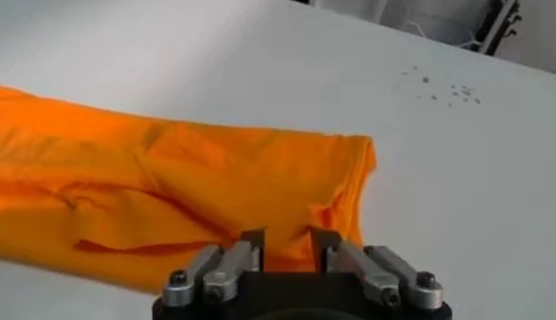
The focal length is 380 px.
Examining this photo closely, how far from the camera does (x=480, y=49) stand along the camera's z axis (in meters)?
1.508

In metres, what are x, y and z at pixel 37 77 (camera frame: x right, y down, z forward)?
(-0.242, -0.083, 0.371)

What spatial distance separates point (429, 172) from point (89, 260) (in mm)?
303

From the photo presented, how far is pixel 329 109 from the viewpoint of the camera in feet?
1.378

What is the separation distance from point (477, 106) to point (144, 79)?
40.6 centimetres

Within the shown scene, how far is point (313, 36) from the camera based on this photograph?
0.547m

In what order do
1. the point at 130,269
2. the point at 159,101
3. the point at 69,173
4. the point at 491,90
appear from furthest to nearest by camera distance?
the point at 491,90 → the point at 159,101 → the point at 69,173 → the point at 130,269

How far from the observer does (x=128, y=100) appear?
37.1cm

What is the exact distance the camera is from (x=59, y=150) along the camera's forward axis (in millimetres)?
288

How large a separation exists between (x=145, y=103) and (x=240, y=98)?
9.7cm

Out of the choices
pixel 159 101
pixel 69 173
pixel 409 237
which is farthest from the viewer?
pixel 159 101

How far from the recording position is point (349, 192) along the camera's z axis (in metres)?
0.313

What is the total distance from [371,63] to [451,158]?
185mm

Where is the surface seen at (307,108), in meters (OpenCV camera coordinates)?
(0.032, -0.057, 0.415)

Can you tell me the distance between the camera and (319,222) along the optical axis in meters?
0.280

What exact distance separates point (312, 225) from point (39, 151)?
0.214 metres

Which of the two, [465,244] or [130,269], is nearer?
[130,269]

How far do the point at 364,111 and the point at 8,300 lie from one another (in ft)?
1.174

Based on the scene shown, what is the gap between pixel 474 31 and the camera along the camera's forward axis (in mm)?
1730

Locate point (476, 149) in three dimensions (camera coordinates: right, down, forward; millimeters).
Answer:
(216, -12, 414)

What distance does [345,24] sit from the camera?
59.8 cm

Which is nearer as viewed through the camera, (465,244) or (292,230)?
(292,230)

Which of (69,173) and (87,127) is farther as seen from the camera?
(87,127)
